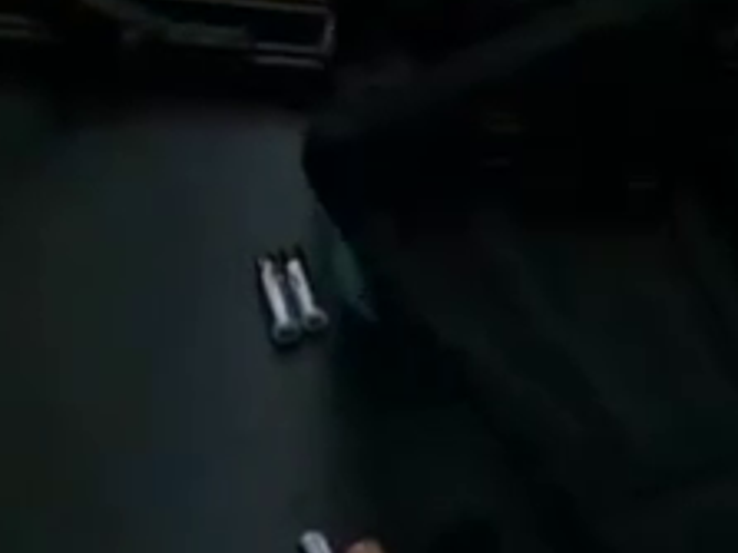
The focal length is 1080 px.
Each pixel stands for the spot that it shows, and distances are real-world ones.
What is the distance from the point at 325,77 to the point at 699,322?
47.4 cm

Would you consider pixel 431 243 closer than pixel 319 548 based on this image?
Yes

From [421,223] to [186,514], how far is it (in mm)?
277

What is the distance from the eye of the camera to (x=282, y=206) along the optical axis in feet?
1.605

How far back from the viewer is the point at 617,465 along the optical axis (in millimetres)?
92

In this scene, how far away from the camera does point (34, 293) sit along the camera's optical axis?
1.451 feet

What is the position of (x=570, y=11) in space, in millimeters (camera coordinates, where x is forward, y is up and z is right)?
(98, 24, 18)

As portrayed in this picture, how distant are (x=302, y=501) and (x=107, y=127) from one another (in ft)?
0.774

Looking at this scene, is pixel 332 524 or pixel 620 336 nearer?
pixel 620 336

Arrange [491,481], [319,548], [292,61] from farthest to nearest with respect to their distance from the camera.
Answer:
[292,61] > [491,481] > [319,548]

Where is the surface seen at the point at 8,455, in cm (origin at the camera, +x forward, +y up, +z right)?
(38.0, -6.0, -11.6)

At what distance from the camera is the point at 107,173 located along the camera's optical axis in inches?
19.79

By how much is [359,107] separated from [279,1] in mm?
519

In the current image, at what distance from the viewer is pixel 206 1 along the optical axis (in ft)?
1.963

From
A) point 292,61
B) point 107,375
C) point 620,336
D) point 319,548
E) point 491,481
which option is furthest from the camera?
point 292,61

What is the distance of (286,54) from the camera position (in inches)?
22.20

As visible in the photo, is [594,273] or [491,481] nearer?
[594,273]

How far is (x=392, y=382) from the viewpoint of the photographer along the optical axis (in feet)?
1.343

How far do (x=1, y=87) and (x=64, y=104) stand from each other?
32 mm

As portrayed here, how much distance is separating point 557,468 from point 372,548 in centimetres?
25.5

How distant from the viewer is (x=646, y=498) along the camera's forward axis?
0.090m

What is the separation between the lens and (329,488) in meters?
0.371

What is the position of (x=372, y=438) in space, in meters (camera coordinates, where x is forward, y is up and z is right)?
(0.389, -0.058, 0.002)
